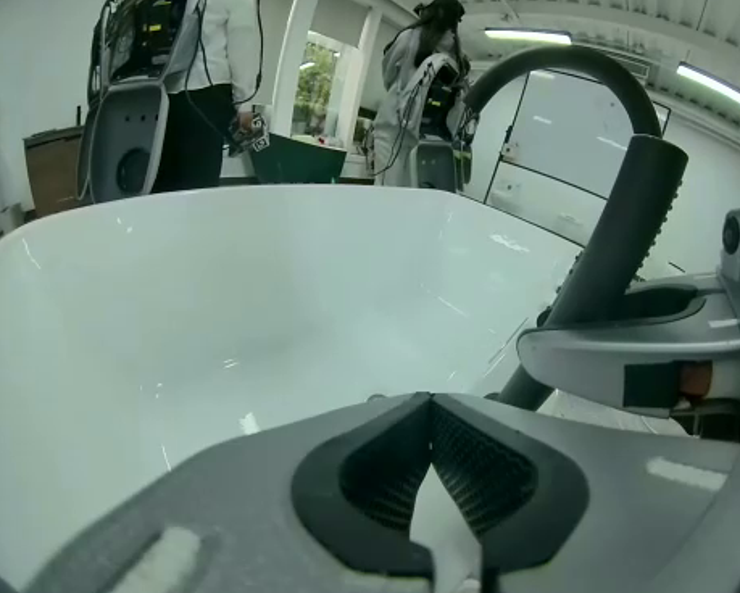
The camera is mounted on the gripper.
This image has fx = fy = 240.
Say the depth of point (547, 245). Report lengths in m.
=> around 0.719m
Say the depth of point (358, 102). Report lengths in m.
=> around 2.762m
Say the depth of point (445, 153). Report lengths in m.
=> around 1.111m
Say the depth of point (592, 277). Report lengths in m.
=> around 0.083m
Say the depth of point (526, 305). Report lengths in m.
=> around 0.808m
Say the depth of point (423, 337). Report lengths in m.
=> around 0.856m
